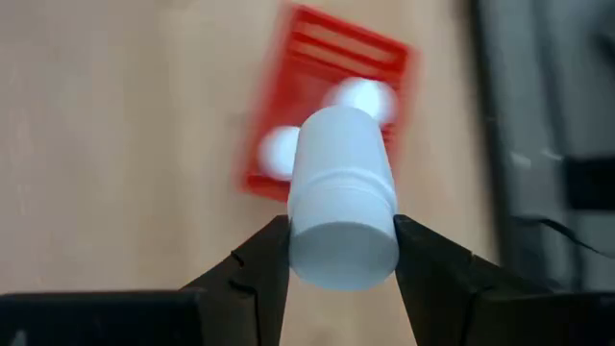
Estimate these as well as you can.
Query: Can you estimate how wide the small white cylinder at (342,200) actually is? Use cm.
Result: I'd estimate 3.6 cm.
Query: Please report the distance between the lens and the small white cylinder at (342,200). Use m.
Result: 0.094 m.
